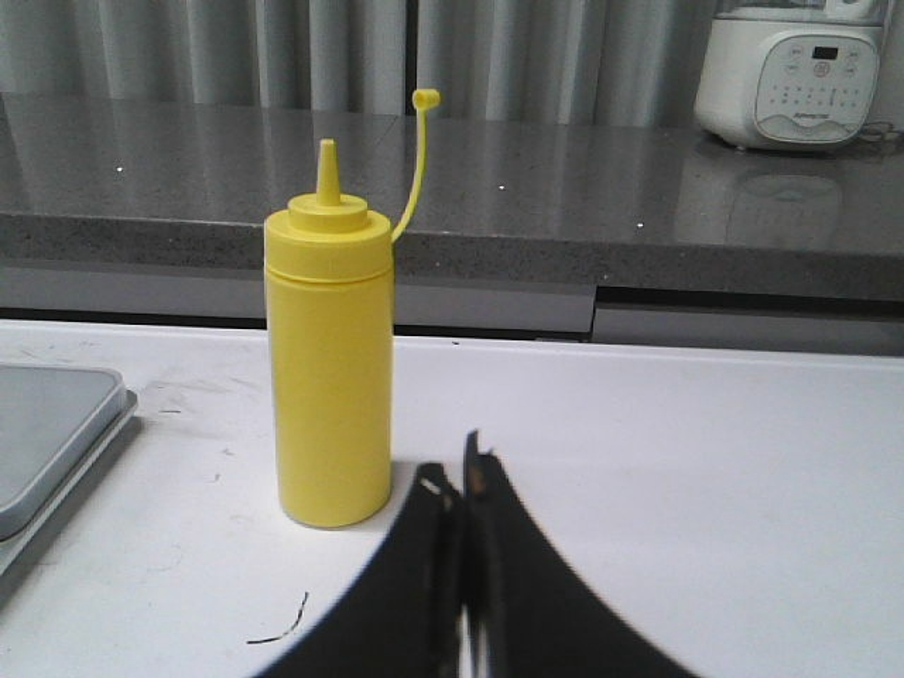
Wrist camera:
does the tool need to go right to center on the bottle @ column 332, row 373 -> No.
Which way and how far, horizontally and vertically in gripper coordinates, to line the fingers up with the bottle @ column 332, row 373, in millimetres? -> 60 left, 70 down
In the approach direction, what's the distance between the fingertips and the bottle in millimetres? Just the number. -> 208
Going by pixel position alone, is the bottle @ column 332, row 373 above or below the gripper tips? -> Above.
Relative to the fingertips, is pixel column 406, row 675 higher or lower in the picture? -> Lower.
